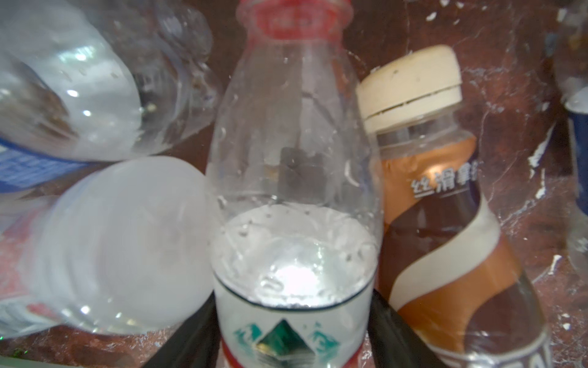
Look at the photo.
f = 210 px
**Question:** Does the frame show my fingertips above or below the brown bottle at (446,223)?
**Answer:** below

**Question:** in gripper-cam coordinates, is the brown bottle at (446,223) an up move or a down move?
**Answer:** up

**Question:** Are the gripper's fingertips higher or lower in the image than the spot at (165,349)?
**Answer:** higher

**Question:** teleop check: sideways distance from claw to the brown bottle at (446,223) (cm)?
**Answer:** right: 5.2 centimetres

